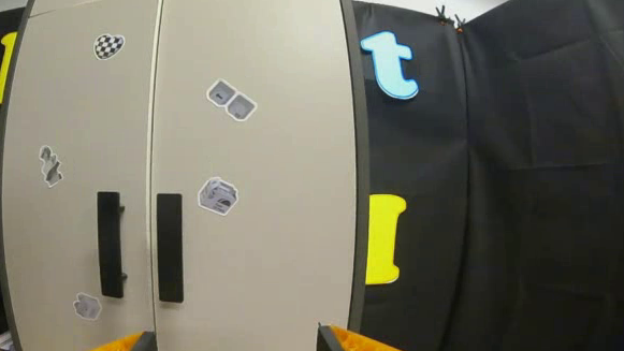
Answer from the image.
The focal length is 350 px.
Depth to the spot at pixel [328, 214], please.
Around 398 mm.

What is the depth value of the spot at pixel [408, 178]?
Around 1084 mm.

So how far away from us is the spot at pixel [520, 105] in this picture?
Around 930 mm.

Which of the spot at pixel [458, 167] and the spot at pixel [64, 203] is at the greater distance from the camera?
The spot at pixel [458, 167].

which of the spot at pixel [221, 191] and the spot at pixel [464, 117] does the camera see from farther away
The spot at pixel [464, 117].

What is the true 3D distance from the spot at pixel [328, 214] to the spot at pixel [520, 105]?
Around 895 mm.

